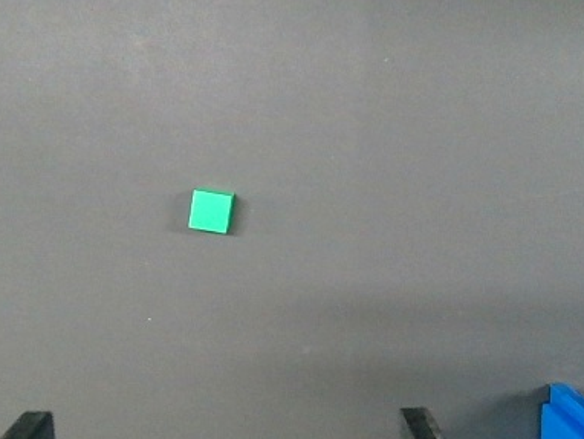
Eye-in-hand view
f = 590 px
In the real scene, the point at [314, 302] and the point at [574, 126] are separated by 0.298 m, point to point.
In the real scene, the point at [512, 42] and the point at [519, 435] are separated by 0.390 m, point to point.
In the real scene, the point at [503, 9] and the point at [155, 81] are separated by 0.331 m, point to point.
